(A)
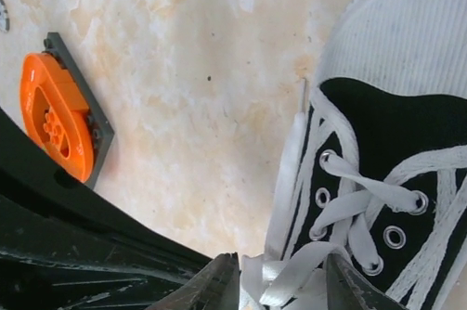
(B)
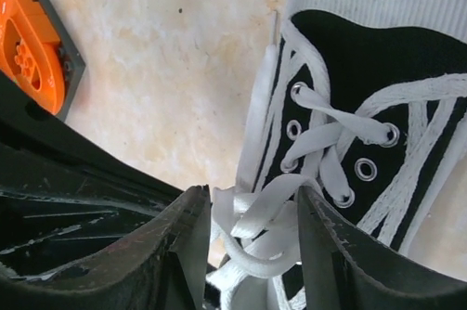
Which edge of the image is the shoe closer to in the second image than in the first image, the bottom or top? Top
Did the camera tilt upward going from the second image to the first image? Yes
